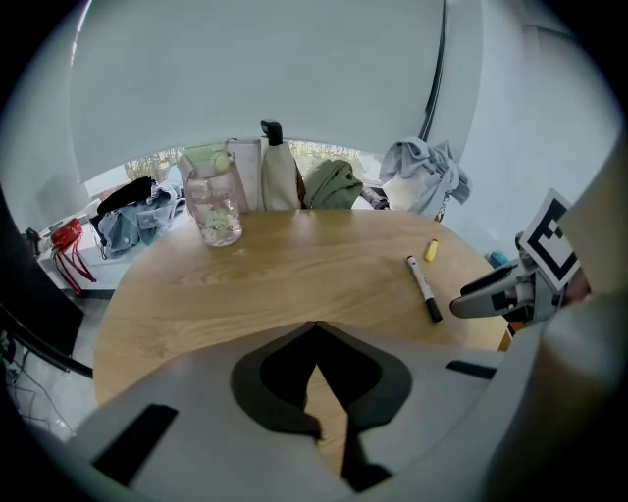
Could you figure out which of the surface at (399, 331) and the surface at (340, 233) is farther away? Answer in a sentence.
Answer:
Measured from the camera, the farther of the surface at (399, 331) and the surface at (340, 233) is the surface at (340, 233).
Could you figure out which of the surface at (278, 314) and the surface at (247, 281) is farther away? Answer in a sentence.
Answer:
Measured from the camera, the farther of the surface at (278, 314) and the surface at (247, 281) is the surface at (247, 281).
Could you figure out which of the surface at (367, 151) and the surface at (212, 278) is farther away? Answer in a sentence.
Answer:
Measured from the camera, the farther of the surface at (367, 151) and the surface at (212, 278) is the surface at (367, 151).
